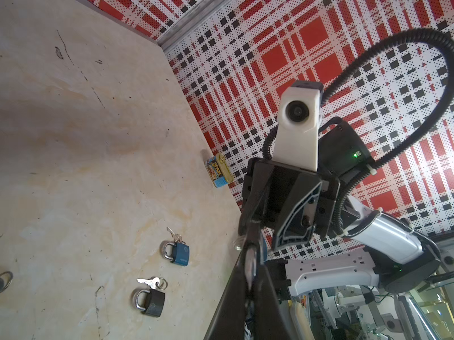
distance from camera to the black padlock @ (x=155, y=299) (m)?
0.305 m, roughly.
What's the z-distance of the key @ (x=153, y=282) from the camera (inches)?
12.7 in.
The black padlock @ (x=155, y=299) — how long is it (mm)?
Approximately 46 mm.
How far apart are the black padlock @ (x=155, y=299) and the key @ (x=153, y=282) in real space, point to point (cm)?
Close to 2.6 cm.
